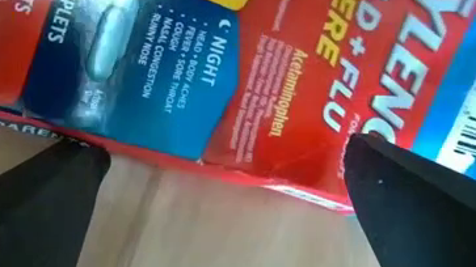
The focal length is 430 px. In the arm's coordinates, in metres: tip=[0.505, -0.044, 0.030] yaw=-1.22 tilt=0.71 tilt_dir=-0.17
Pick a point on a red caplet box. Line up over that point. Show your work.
Red caplet box: pixel (206, 30)
Going straight down, the gripper lands at: (222, 146)
Gap right in the picture: about -0.013 m
Gap up in the picture: about 0.024 m
Picture right, in the arm's axes = (cos(yaw), sin(yaw)) = (cos(-1.22), sin(-1.22)) = (0.344, -0.939)
Picture up, in the arm's axes = (-sin(yaw), cos(yaw)) = (0.939, 0.344)
Move = gap right * picture right + gap up * picture up = -0.013 * (0.344, -0.939) + 0.024 * (0.939, 0.344) = (0.018, 0.020) m
Goal = tip + move = (0.505, -0.044) + (0.018, 0.020) = (0.523, -0.024) m
Distance to move = sqrt(0.018^2 + 0.020^2) = 0.027 m
Lined up to begin with (within 0.02 m)? 0.027 >= 0.02, so no
